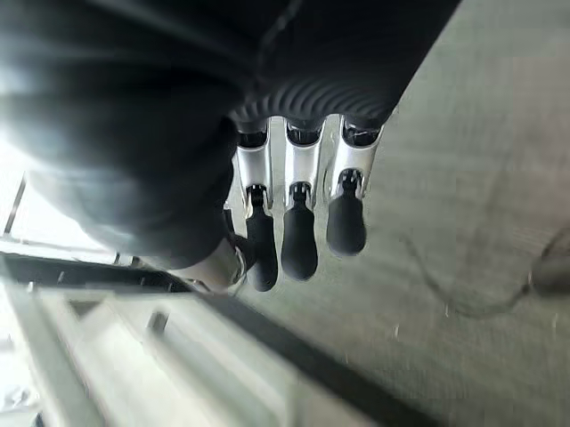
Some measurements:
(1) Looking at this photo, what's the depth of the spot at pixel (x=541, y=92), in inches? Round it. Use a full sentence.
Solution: The spot at pixel (x=541, y=92) has a depth from the camera of 20 inches.
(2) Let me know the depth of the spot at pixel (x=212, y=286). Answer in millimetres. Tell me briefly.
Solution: The spot at pixel (x=212, y=286) sits 100 millimetres from the camera.
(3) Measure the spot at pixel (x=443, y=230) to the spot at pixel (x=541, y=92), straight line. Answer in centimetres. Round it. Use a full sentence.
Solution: In the real scene, the spot at pixel (x=443, y=230) and the spot at pixel (x=541, y=92) are separated by 31 centimetres, point to point.
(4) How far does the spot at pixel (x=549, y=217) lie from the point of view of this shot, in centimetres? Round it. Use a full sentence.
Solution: The spot at pixel (x=549, y=217) is at a depth of 48 centimetres.
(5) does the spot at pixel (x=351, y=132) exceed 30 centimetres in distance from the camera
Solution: no
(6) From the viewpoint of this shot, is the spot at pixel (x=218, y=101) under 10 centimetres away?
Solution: yes
